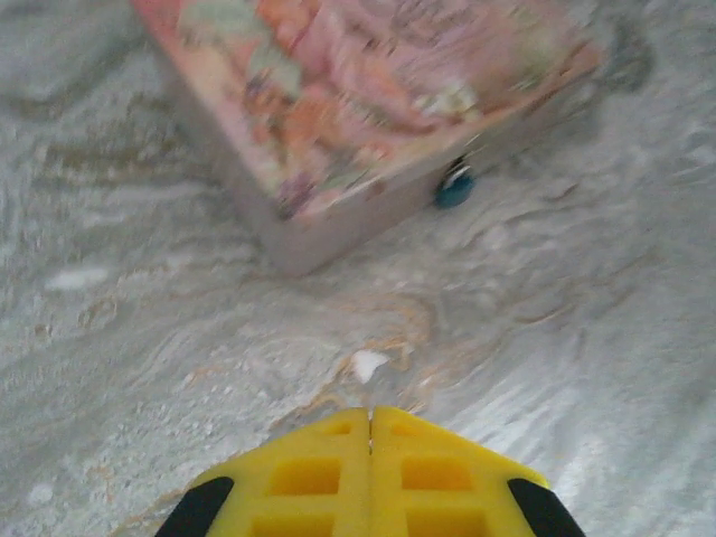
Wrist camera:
From the viewpoint of this photo, the small white chip at x=366, y=364 is 26.8 cm away.
Straight-line distance, the padlock at x=454, y=188 to the point at x=417, y=472: 23.3 cm.
Of the point at x=363, y=476 and the padlock at x=454, y=188, the one nearer the lens is the point at x=363, y=476.
By my estimate, the point at x=417, y=472 is 7.2 cm from the camera.
Looking through the camera, the point at x=60, y=328 is about 24.6 cm away.
